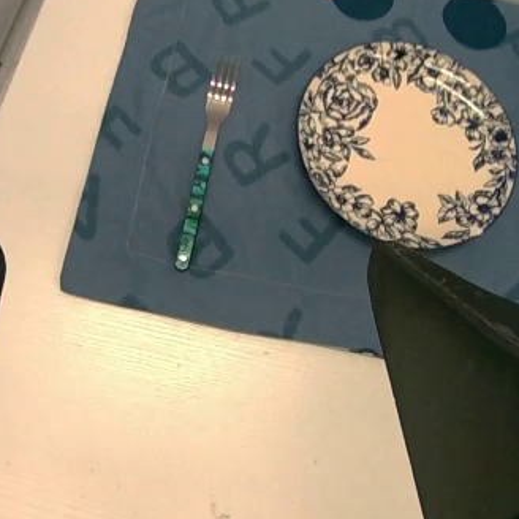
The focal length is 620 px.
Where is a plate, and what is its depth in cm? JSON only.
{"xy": [407, 138], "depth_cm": 60.2}
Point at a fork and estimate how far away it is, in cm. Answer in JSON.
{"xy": [223, 75], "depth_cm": 61.6}
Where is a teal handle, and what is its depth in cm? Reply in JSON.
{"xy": [203, 170], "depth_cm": 57.3}
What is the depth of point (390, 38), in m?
0.649
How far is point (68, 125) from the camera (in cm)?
58.5
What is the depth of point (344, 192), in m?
0.573
